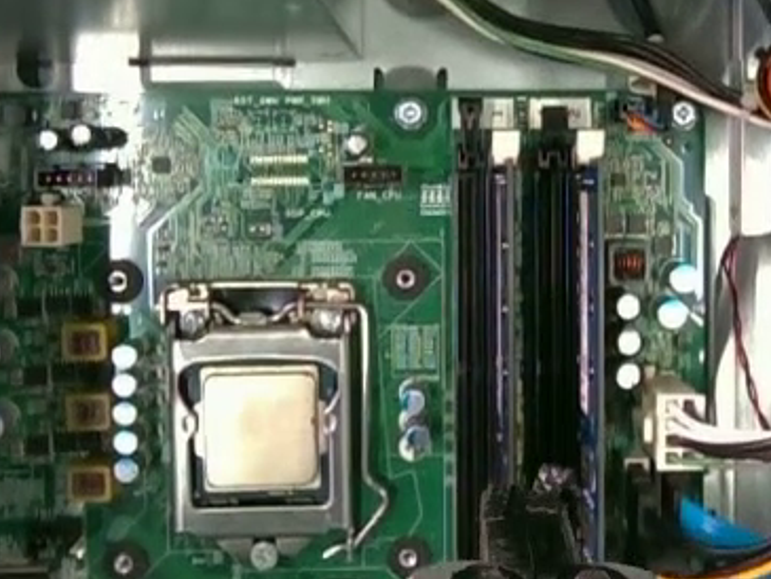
Input: Give an estimate of the overall length of the processor socket. Answer in cm.
Output: Roughly 6.6 centimetres at its longest.
Input: With the gripper opened to 8 centimetres, will the processor socket fit between the fingers?
Output: Yes.
Input: The motherboard — depth? Answer in cm.
Output: About 22.1 centimetres.
